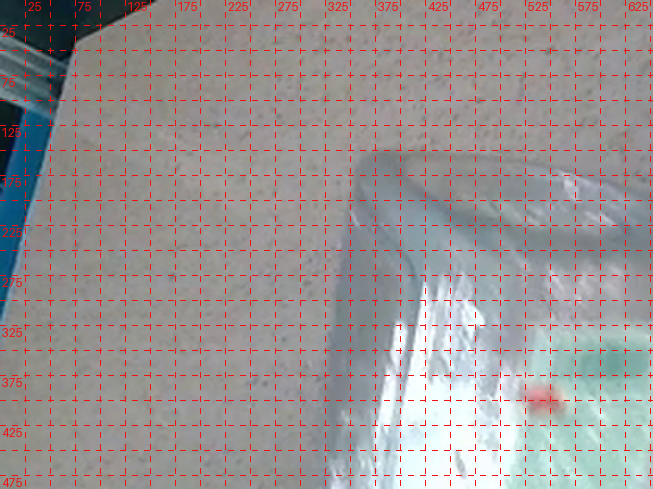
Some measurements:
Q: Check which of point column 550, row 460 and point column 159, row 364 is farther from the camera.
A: Point column 159, row 364.
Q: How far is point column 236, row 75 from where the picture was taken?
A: About 26.0 in.
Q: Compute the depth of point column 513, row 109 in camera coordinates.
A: About 18.3 in.
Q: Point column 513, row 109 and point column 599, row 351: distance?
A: About 13.5 in.
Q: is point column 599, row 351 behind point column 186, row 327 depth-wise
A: No.
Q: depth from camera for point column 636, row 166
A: About 15.8 in.
